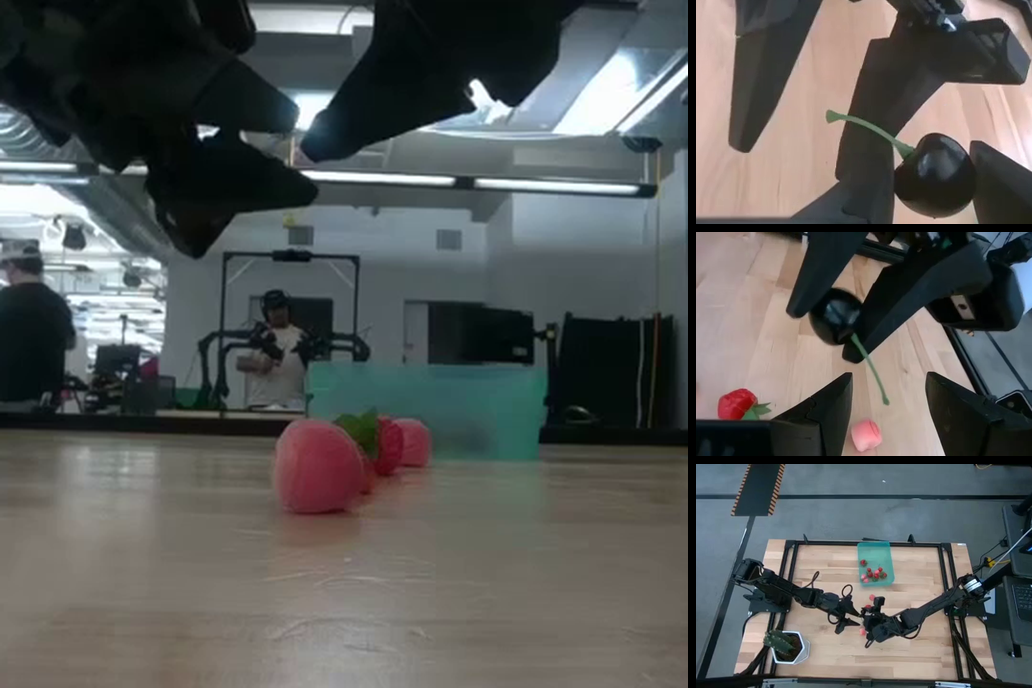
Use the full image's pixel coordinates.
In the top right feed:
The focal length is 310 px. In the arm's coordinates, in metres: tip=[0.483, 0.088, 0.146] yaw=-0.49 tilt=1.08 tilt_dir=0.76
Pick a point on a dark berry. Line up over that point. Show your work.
Dark berry: pixel (933, 175)
Where the gripper would land: (928, 161)
Offset right in the image ≈ -0.005 m
Offset up in the image ≈ -0.010 m
Image right, in the arm's axes = (cos(yaw), sin(yaw)) = (cos(-0.49), sin(-0.49)) = (0.882, -0.471)
Image up, in the arm's axes = (-sin(yaw), cos(yaw)) = (0.471, 0.882)
Move = offset right × image right + offset up × image up = -0.005 × (0.882, -0.471) + (-0.010) × (0.471, 0.882) = (-0.009, -0.006) m
Target = tip + move = (0.483, 0.088) + (-0.009, -0.006) = (0.474, 0.082) m
Length of the move = √((-0.009)² + (-0.006)²) = 0.011 m
Lined up already (within 0.02 m)? 0.011 < 0.02, so yes
